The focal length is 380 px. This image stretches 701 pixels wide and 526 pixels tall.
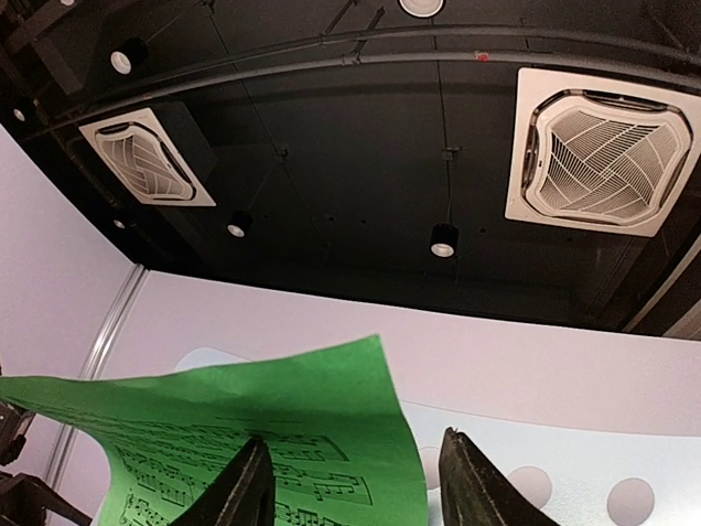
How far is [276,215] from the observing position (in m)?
3.846

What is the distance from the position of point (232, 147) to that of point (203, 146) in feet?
2.380

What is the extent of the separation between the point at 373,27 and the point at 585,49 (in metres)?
1.176

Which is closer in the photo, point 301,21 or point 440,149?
point 301,21

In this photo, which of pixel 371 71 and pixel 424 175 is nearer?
pixel 371 71

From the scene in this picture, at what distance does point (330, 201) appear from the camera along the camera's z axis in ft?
11.455

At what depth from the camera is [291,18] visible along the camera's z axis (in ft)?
6.265

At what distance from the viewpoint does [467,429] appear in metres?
0.147

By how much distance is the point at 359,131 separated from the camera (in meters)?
2.724

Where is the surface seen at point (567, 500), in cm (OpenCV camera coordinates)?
(8.1, 8.9, 10.5)

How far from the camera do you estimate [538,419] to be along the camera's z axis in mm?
435

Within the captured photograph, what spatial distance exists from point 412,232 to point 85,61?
3267mm

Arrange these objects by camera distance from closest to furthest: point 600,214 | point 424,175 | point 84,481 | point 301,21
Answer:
point 84,481
point 600,214
point 301,21
point 424,175

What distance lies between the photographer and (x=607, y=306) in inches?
117.26

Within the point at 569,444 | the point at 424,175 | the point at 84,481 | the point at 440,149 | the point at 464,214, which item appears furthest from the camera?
the point at 464,214

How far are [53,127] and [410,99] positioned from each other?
286.1cm

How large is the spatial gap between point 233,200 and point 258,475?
3.870 metres

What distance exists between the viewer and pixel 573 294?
3.434 m

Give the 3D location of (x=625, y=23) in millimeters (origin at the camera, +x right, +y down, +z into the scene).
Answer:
(1472, -1277, 1346)

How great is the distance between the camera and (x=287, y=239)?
4106 mm

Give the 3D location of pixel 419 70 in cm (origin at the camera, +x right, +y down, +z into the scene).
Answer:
(43.8, -122.9, 215.7)

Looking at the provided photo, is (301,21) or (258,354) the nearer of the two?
(258,354)

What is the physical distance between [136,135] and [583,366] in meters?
2.608
